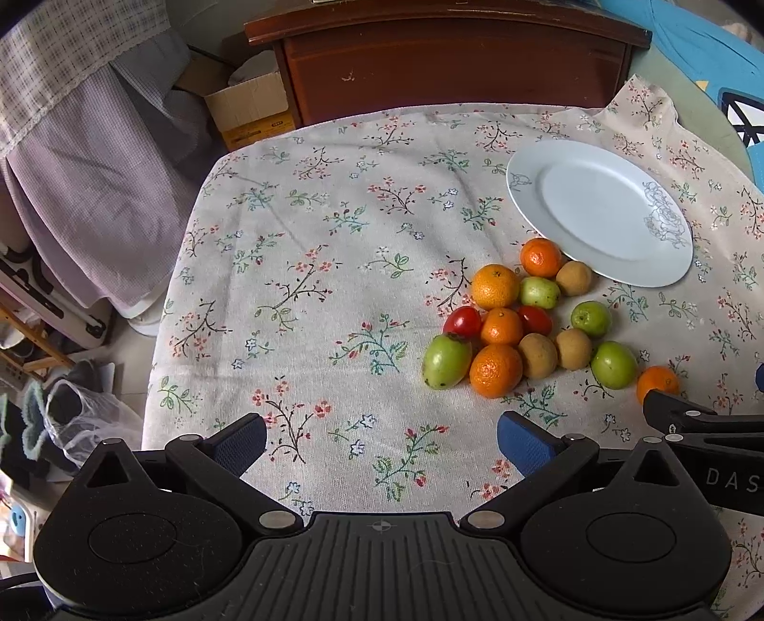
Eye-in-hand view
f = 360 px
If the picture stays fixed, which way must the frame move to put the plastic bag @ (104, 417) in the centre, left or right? left
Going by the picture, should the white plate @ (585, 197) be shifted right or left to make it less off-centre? left
